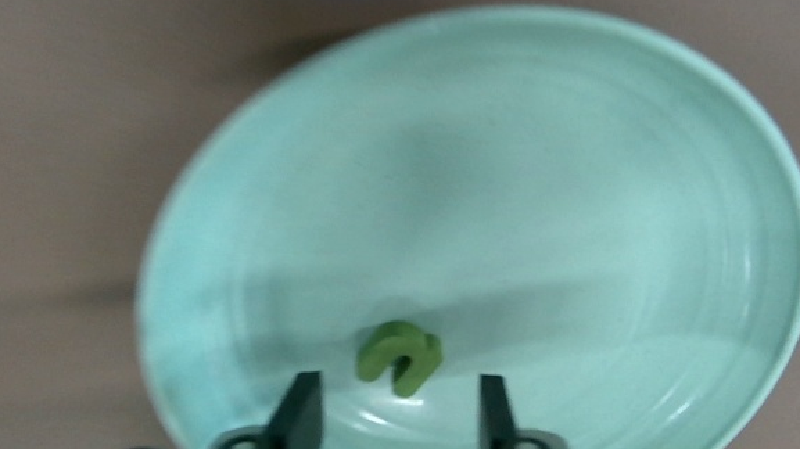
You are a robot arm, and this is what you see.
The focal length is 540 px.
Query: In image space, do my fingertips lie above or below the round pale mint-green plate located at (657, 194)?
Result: The fingertips appear below the round pale mint-green plate located at (657, 194) in the camera image.
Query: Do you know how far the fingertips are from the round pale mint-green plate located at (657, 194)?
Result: I estimate 4.0 inches.
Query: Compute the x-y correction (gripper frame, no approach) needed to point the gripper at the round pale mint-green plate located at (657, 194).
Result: It's 3.0 inches to the right and 2.5 inches up in the gripper's frame.
